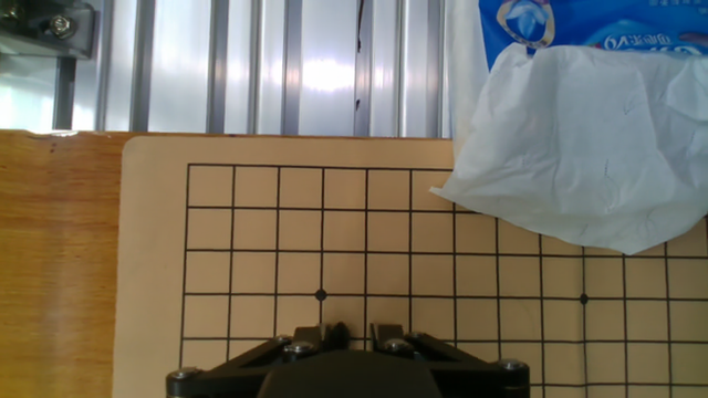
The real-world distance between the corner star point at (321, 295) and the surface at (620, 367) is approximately 6.5in.
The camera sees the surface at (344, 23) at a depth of 11.1in.
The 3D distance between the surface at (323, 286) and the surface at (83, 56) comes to 7.0in.
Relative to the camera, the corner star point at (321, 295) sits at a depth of 10.5in.
